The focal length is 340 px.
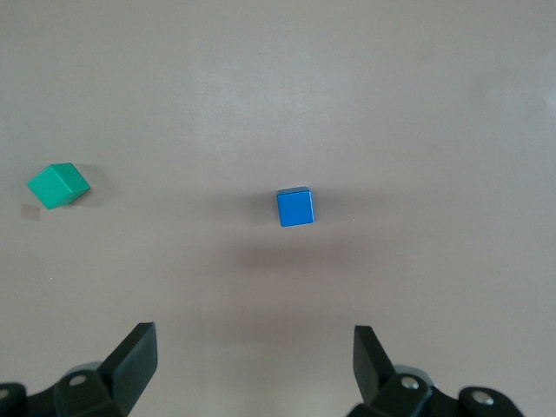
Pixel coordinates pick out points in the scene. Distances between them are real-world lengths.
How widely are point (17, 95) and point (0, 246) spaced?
9.77 inches

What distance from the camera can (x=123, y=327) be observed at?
1.916ft

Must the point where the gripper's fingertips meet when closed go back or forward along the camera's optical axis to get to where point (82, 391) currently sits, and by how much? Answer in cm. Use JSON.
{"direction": "back", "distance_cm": 6.1}

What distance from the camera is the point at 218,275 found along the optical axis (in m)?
0.566

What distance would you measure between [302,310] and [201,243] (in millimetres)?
207

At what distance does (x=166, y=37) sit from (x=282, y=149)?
23.7cm

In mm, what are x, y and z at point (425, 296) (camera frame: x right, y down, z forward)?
(251, 150, 578)

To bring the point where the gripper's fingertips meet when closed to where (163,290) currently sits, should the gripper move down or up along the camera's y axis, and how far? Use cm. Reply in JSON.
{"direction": "down", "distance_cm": 7.8}

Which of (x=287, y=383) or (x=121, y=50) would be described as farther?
(x=287, y=383)

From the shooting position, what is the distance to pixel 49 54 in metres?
0.494

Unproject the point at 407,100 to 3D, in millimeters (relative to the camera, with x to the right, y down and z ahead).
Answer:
(194, -168, 512)

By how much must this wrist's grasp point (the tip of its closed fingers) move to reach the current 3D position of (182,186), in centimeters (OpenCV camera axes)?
(-14.5, -9.7, 37.1)

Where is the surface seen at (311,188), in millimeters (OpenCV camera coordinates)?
(50, -33, 538)

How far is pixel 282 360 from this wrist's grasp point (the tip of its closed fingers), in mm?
484

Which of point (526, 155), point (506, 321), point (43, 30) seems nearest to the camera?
point (43, 30)

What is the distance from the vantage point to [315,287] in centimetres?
57.2

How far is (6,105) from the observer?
1.666ft

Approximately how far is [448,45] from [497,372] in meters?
0.573

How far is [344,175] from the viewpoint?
0.534 metres

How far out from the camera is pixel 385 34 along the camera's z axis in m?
0.493

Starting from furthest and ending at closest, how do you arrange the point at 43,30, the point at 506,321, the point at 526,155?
the point at 506,321 > the point at 526,155 > the point at 43,30

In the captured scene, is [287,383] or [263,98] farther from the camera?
[287,383]

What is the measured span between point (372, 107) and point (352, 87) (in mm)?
43

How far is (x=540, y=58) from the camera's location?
50.3 centimetres

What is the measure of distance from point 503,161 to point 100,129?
0.637 meters

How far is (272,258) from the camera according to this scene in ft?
1.841
